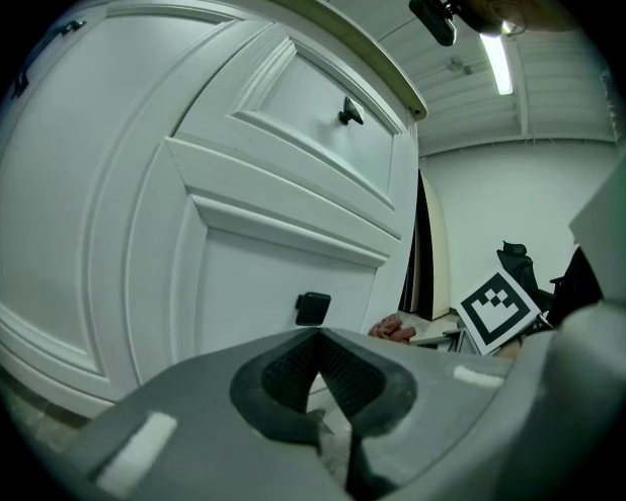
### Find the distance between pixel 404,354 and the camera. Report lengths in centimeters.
6.2 centimeters

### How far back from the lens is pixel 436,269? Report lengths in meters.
1.392 meters

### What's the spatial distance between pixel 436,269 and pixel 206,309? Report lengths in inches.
76.0 inches

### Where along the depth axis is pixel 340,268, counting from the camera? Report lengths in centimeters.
16.0 centimeters

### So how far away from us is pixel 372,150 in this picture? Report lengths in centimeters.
18.0 centimeters

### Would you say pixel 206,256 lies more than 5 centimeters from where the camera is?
Yes

